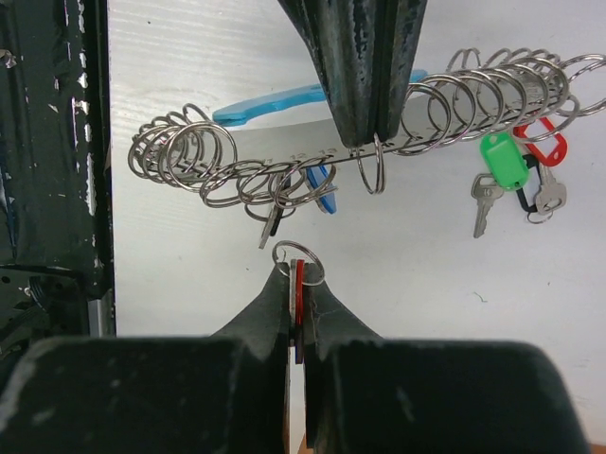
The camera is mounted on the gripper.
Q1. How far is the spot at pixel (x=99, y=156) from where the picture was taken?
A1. 10.2 in or so.

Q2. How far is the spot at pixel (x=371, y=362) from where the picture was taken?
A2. 1.3 in or so.

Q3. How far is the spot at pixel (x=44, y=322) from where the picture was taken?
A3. 12.1 in or so.

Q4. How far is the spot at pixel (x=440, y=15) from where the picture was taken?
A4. 9.0 in or so.

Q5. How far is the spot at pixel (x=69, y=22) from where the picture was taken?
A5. 8.8 in or so.

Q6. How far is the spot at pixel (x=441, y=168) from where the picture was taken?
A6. 10.6 in or so.

